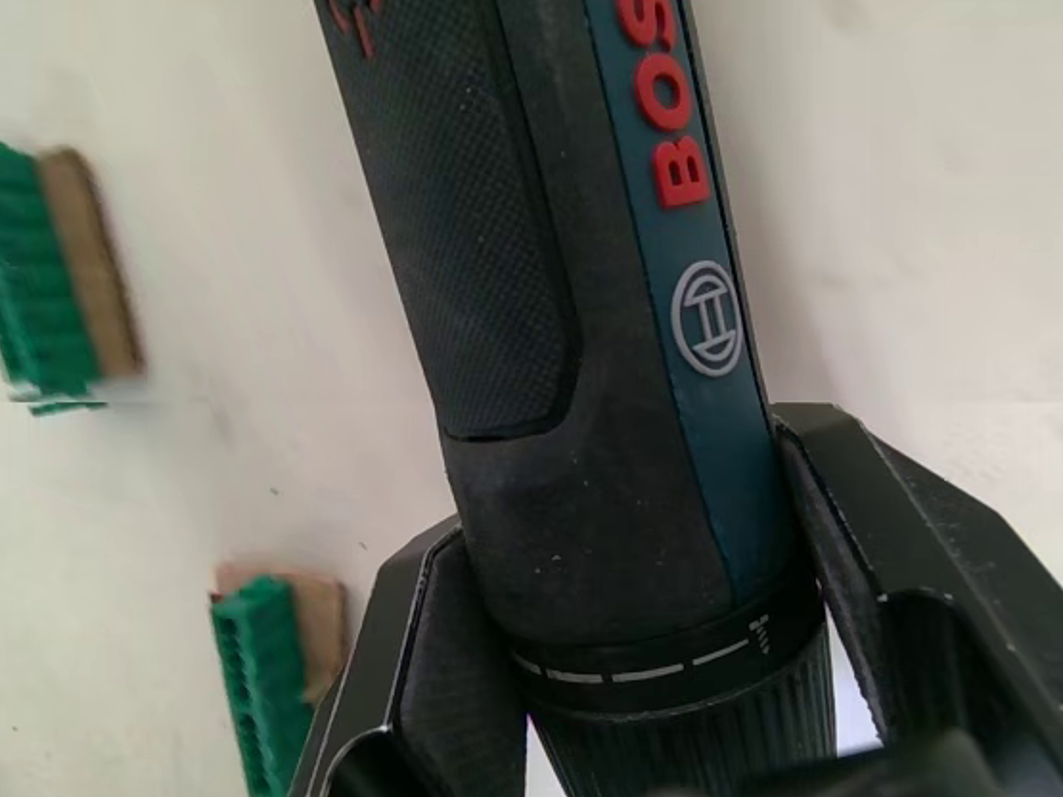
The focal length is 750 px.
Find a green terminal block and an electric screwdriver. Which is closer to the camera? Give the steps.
Green terminal block: at (255, 617), depth ≈ 14.0 cm
Electric screwdriver: at (535, 138), depth ≈ 6.3 cm
Compare the depths: 6.3 < 14.0
Closer: electric screwdriver
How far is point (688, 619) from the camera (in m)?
0.072
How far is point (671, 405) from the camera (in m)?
0.068
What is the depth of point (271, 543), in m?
0.148
